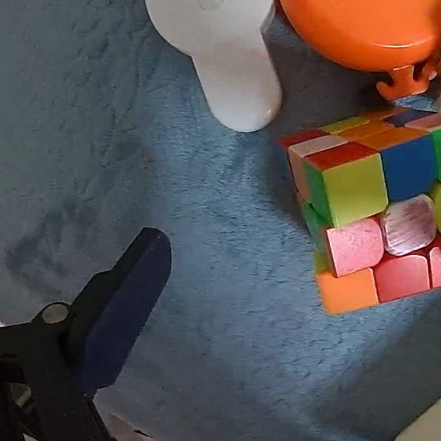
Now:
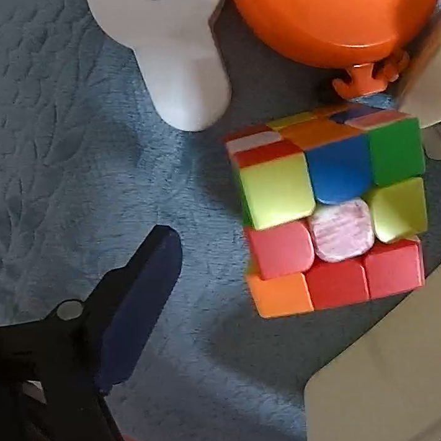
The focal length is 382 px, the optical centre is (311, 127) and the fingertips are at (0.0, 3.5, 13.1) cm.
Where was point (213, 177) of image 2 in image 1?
[264, 177]
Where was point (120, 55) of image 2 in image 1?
[178, 62]
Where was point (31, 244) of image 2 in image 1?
[82, 242]
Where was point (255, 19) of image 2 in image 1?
[304, 27]
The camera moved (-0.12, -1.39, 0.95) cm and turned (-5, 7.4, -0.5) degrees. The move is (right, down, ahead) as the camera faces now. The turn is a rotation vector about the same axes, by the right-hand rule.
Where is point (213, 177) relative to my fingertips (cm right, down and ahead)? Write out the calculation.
Match in image 1: (264, 177)
Lens distortion: small
Corrected for the turn = (264, 177) rotated by (5, -7.4, 0.5) degrees = (213, 144)
Shift in y = 144 − 177 = -33 px
Pixels from centre = 144 − 127 = 17 px
Depth = (focal length × move down − pixels from centre × move ahead) / shift = (382 × (-1.39) − 17 × 0.95) / (-33) = (-530.98 − 16.15) / (-33) = -547.13 / (-33) = 16.6 cm
Right of the camera = (x − centre x) × depth / focal length = (213 − 311) × 16.6 / 382 = -4.3 cm
Down from the camera = (y − centre y) × depth / focal length = (177 − 127) × 16.6 / 382 = 2.2 cm
From the fingertips = (right, down, depth) − fingertips = (-4.3, 2.2, 16.6) − (0.0, 3.5, 13.1) = (-4.3, -1.3, 3.5) cm
Between the fingers? no
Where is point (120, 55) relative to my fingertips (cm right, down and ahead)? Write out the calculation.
Match in image 1: (178, 62)
Lens distortion: too large to triangulate
Depth by eye ≈ 14.9 cm
Right of the camera ≈ -8.3 cm
Down from the camera ≈ -3.1 cm
From the fingertips = (right, down, depth) − fingertips = (-8.3, -3.1, 14.9) − (0.0, 3.5, 13.1) = (-8.3, -6.6, 1.8) cm
Between the fingers? no
